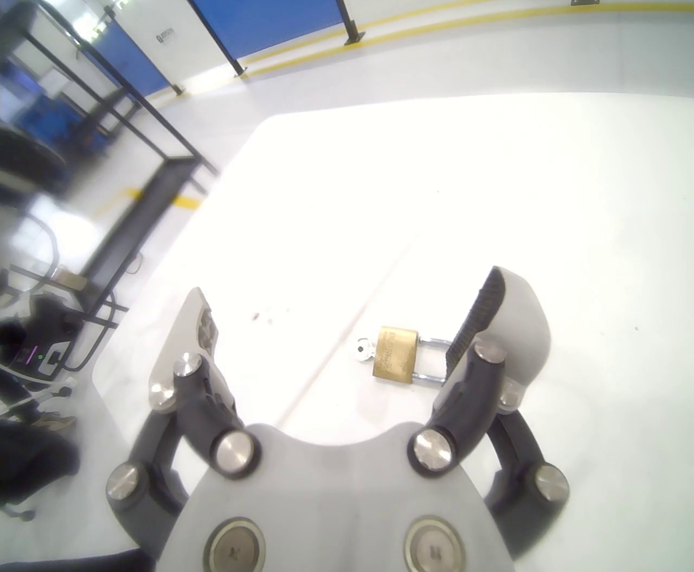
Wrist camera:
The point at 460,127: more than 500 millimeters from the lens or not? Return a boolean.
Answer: false
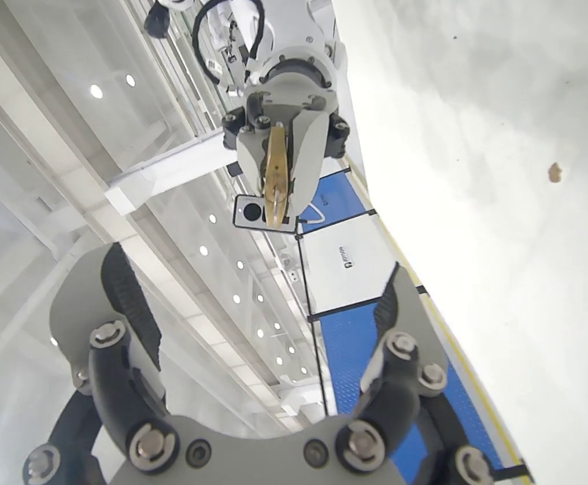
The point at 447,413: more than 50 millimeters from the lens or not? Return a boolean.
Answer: true
